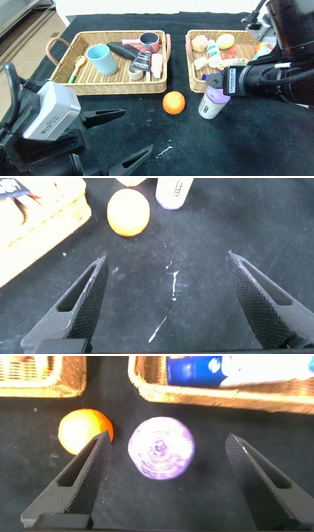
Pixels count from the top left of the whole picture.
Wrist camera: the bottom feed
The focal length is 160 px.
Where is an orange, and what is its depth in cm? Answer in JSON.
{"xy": [78, 429], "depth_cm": 21.1}
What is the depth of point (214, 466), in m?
0.264
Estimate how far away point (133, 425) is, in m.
0.271
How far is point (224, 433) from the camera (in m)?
0.260
